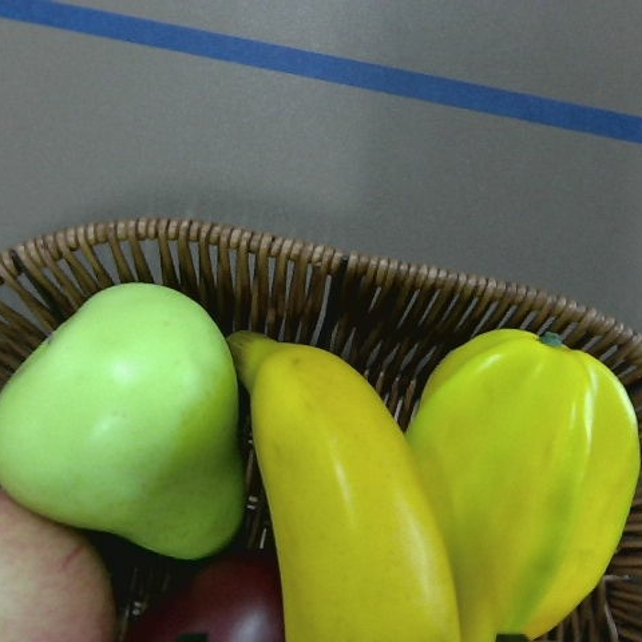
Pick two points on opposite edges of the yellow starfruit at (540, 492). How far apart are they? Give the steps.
True size ≈ 7.6 cm
Endpoints: (493, 330), (574, 609)
Apparent size = √((574 - 493)² + (609 - 330)²) = 291 px
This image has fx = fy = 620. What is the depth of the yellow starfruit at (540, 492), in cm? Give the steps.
Depth = focal length × true size / apparent size = 620 × 7.6 / 291 = 16.2 cm
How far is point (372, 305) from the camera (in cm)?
20.1
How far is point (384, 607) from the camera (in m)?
0.138
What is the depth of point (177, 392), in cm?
16.3
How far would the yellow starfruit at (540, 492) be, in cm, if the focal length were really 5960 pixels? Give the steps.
Depth = focal length × true size / apparent size = 5960 × 7.6 / 291 = 155.7 cm
